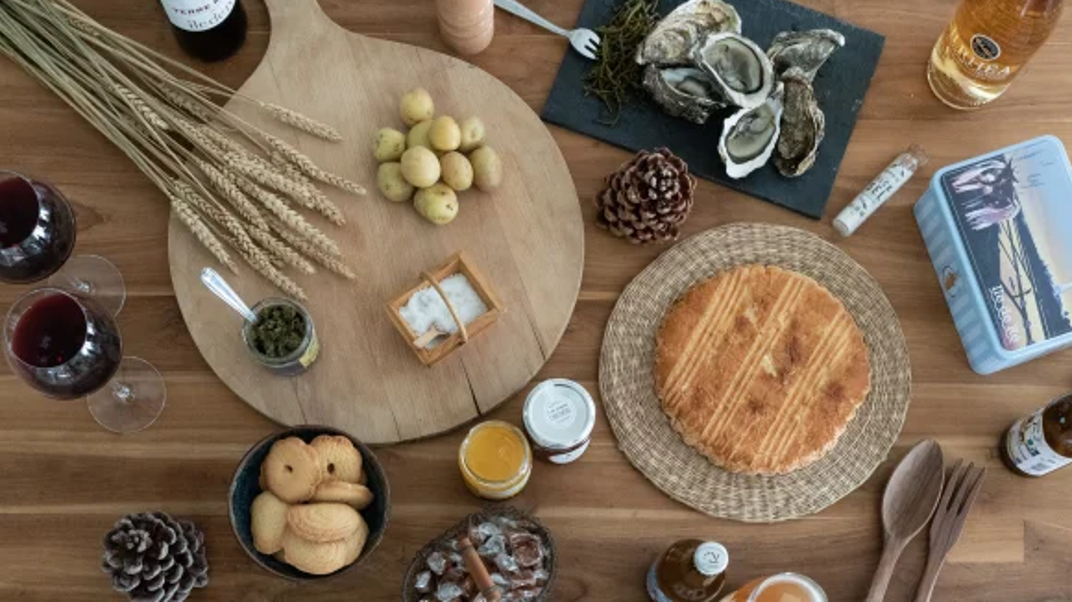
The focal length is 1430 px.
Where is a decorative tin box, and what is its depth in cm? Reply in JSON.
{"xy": [1017, 255], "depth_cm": 157.7}
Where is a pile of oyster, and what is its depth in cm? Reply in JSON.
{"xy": [740, 84], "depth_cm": 164.0}
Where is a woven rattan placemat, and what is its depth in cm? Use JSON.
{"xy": [670, 445], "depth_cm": 156.7}
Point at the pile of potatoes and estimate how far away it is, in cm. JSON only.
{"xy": [433, 159], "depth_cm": 159.5}
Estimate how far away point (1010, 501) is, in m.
1.580
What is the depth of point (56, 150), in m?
1.656
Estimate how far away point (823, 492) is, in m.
1.559
